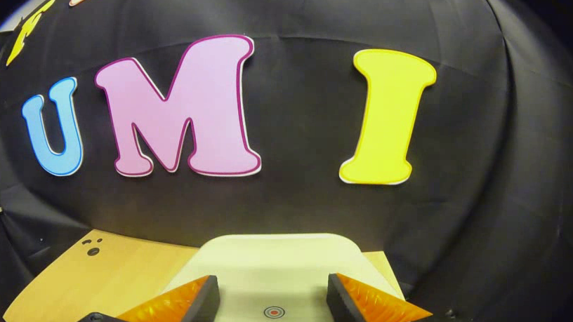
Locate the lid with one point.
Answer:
(271,282)

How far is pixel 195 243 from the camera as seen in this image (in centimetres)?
57.6

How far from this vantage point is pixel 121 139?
0.398 m

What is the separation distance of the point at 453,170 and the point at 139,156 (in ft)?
2.353

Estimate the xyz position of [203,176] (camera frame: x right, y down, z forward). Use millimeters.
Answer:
(-173, 34, 445)

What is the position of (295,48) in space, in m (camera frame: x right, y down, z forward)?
(0.019, -0.213, 0.331)

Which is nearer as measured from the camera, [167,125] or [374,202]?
[167,125]

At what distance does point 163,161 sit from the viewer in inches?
16.75

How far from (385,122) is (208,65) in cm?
32.9

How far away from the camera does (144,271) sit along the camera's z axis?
0.490m

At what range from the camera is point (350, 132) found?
0.394 meters

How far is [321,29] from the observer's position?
1.031 ft

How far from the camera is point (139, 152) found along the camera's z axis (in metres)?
0.415

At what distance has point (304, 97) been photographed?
0.369 meters

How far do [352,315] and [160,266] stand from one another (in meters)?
0.662

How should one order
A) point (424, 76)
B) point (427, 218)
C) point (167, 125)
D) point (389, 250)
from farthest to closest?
point (389, 250)
point (427, 218)
point (167, 125)
point (424, 76)

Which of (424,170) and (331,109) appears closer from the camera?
(331,109)

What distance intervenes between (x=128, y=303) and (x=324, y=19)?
0.830 metres
